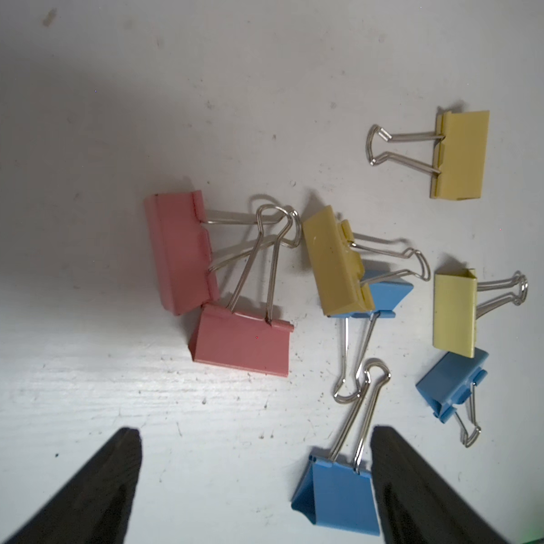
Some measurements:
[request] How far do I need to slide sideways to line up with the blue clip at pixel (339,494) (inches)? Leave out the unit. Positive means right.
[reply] 2.0
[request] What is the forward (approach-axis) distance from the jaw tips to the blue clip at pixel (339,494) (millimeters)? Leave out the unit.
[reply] 44
